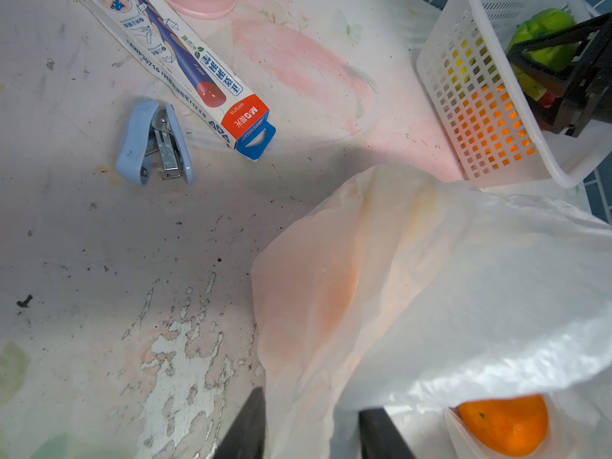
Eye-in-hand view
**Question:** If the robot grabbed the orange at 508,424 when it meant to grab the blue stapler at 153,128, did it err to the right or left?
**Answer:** Right

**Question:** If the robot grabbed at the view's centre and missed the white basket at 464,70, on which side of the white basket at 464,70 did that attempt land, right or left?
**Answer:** Left

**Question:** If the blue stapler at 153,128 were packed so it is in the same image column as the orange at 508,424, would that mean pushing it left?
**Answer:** No

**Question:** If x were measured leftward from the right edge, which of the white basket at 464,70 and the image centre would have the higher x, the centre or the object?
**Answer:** The centre

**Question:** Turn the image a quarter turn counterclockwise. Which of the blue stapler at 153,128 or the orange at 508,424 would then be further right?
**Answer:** The orange

